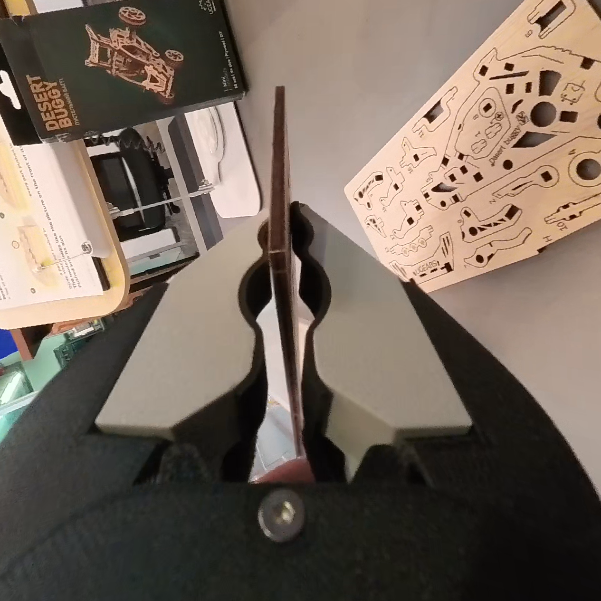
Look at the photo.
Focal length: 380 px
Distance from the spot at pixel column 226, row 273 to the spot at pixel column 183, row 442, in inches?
1.7 inches
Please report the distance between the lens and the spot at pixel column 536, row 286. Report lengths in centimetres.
18.8 centimetres
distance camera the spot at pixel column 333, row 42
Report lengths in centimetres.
22.5 centimetres
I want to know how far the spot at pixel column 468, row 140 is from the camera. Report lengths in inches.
7.0 inches
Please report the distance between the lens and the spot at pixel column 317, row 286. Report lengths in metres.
0.100 metres
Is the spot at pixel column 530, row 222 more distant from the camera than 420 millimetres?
nope
